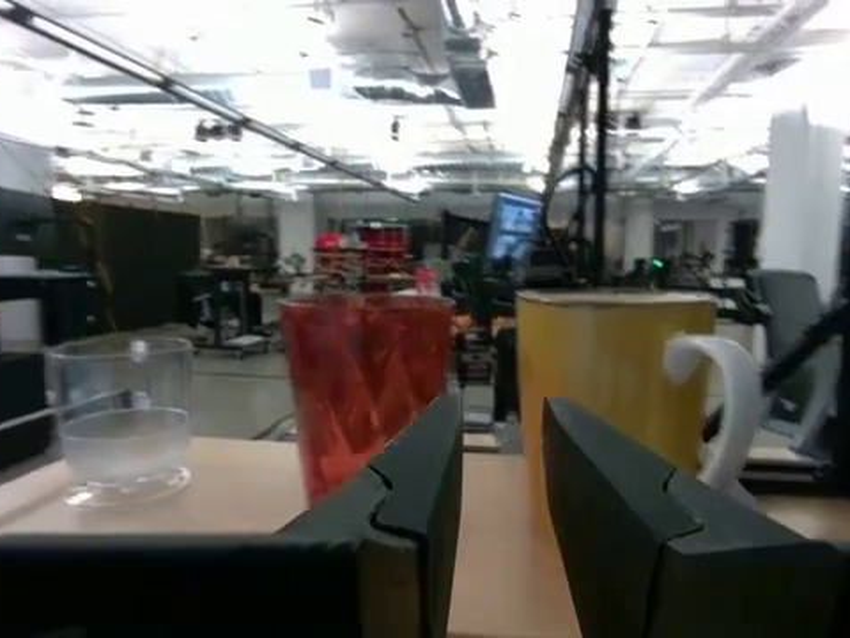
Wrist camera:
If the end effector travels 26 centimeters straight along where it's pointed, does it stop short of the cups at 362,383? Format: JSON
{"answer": false}
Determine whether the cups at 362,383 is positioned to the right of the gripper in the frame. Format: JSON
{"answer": false}
